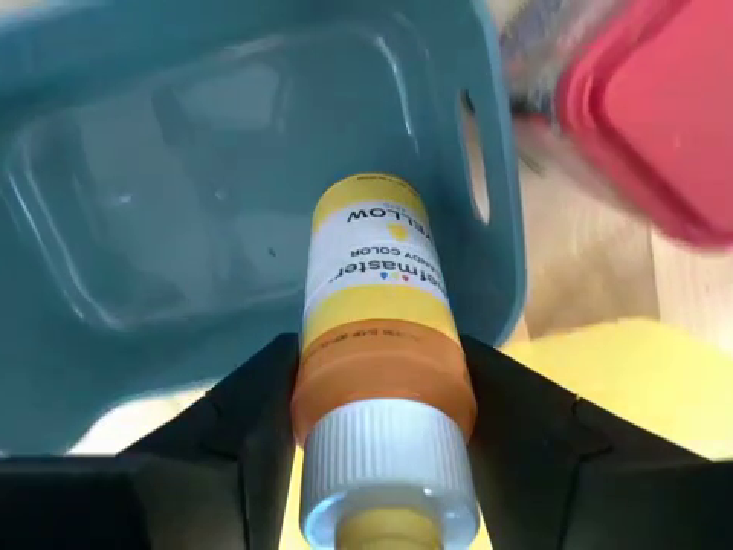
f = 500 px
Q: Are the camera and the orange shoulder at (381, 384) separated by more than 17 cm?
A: nope
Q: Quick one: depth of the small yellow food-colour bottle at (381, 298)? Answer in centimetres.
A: about 9.3 cm
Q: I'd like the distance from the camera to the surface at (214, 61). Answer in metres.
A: about 0.148 m
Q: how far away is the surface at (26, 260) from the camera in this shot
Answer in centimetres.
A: about 15.4 cm
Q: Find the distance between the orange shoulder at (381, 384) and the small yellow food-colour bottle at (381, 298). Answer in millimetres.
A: about 19 mm
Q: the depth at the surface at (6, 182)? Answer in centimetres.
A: about 14.5 cm
